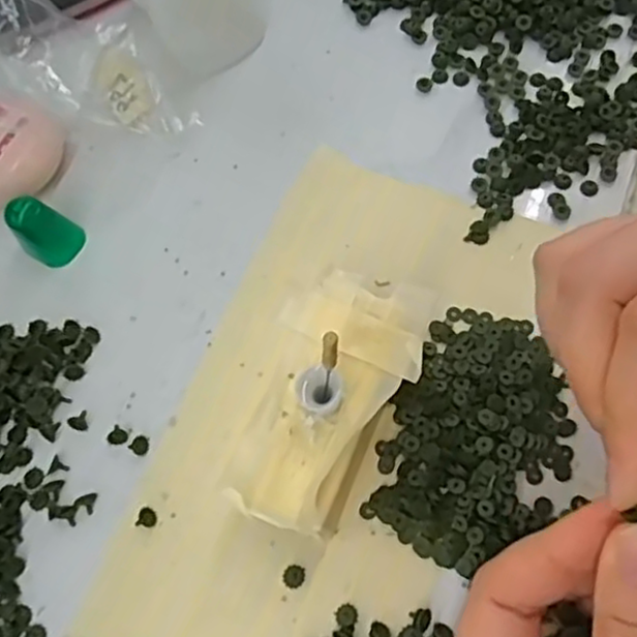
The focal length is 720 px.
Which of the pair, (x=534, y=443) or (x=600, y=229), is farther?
(x=534, y=443)

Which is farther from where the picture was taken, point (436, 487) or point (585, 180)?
point (585, 180)

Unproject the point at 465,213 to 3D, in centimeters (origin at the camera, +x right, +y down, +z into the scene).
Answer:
(6.0, -4.3, 28.4)

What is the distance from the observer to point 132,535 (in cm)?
26.1

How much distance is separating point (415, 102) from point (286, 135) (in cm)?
5.8

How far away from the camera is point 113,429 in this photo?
272 millimetres

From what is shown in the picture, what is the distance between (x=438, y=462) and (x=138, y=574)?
0.360 feet

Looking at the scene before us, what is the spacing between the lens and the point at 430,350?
26.8 centimetres

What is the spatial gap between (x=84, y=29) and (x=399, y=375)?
215 millimetres

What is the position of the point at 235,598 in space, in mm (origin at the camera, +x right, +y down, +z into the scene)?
(-27, 94, 251)

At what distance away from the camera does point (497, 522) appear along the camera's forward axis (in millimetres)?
242

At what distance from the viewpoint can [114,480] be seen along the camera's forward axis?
268 mm

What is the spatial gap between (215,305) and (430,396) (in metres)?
0.091

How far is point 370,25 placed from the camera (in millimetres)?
321

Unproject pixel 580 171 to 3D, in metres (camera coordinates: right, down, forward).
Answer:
(0.108, -0.061, 0.283)

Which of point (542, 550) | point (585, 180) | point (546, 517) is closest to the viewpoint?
point (542, 550)

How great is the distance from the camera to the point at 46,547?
26.4cm

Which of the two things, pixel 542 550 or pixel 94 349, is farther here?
pixel 94 349

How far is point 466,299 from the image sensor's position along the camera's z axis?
0.274m

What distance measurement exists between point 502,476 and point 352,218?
116 millimetres

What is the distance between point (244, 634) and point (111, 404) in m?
0.095

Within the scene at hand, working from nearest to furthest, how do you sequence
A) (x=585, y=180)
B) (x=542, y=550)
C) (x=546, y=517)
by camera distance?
(x=542, y=550) → (x=546, y=517) → (x=585, y=180)

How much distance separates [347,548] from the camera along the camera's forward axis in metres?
0.251
